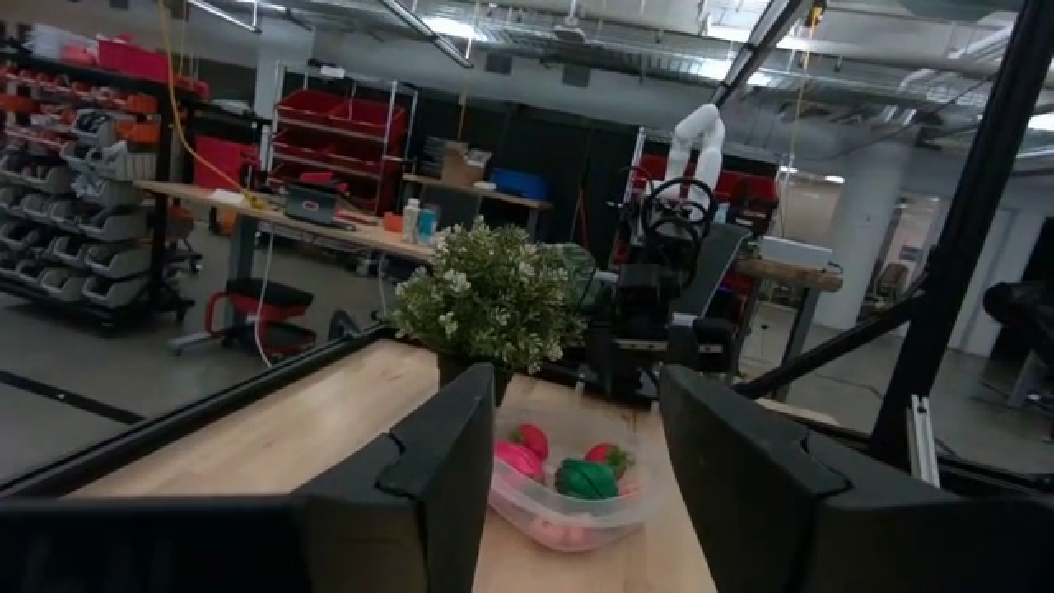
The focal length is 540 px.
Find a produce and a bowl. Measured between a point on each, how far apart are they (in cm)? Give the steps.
Produce: at (587, 483), depth: about 43.4 cm
Bowl: at (572, 524), depth: about 39.0 cm
Gap in the image plane: about 2.2 cm
Depth gap = 43.4 - 39.0 = 4.4 cm
Straight-line distance = sqrt(gap in the image plane^2 + depth gap^2) = sqrt(2.2^2 + 4.4^2) = 4.9 cm
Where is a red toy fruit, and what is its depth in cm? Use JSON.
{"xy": [605, 453], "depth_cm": 50.1}
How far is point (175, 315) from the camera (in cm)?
302.8
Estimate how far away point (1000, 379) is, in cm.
454.6
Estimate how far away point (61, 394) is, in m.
2.020
